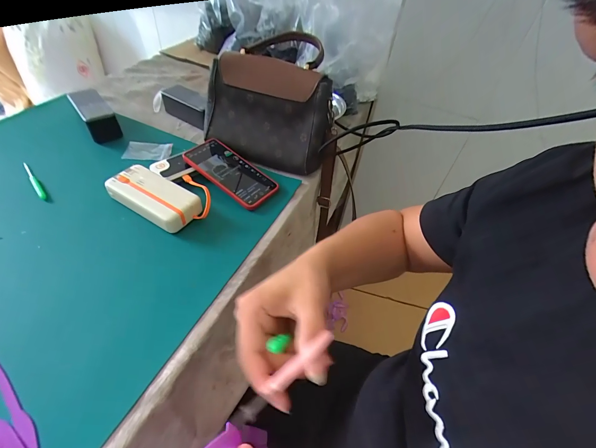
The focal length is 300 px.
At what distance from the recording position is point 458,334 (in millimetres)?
251

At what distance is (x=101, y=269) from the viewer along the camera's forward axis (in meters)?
0.427

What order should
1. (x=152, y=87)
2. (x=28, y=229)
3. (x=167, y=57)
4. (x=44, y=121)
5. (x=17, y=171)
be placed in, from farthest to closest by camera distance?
(x=167, y=57), (x=152, y=87), (x=44, y=121), (x=17, y=171), (x=28, y=229)

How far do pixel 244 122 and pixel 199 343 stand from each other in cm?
37.3

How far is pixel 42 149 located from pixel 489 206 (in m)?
0.680

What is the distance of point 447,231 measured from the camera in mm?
338

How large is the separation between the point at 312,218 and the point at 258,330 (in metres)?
0.417

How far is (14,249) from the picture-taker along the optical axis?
41.3cm

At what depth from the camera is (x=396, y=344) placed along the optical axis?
0.934 m

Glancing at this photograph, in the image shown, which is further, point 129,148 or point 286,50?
point 286,50

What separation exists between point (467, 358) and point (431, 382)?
35 mm

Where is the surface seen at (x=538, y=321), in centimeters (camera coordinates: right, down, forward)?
(16.3, 6.6, 20.5)

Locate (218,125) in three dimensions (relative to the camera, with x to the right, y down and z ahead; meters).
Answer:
(-0.145, -0.179, 0.548)

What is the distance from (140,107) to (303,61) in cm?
43.7

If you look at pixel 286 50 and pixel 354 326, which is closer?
pixel 286 50

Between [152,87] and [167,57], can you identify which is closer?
[152,87]

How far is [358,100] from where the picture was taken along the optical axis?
2.580 feet

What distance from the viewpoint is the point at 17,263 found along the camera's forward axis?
0.405 meters

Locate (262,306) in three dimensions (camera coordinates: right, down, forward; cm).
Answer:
(-2.9, 6.7, 24.6)

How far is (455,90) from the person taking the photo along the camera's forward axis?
102.0cm

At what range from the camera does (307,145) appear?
53.4 centimetres

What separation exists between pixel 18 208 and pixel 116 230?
156 mm

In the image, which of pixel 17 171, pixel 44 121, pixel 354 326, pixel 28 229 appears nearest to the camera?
pixel 28 229
